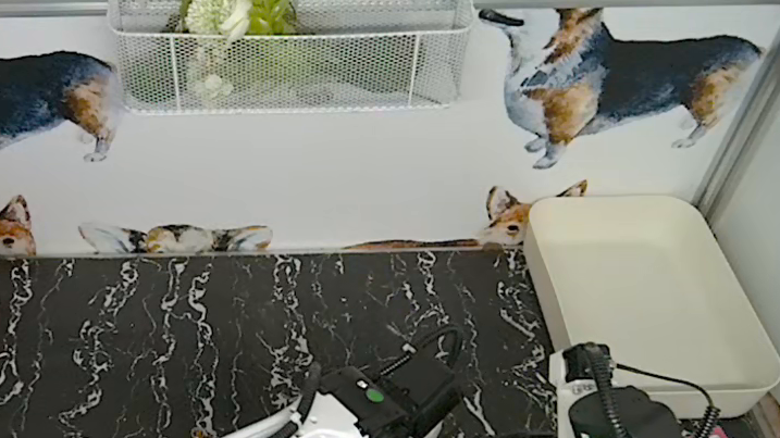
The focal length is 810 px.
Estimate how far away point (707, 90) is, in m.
1.077
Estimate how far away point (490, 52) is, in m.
1.006
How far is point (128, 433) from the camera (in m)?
1.047
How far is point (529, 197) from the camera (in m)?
1.206
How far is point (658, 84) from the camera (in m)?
1.074
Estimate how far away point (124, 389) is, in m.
1.086
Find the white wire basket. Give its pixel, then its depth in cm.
(397, 38), 85.5 cm
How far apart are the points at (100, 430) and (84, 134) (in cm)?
40.6
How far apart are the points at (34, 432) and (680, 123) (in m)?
0.967
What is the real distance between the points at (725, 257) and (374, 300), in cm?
48.6
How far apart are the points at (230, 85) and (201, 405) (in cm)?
40.8
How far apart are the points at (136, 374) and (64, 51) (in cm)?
42.4
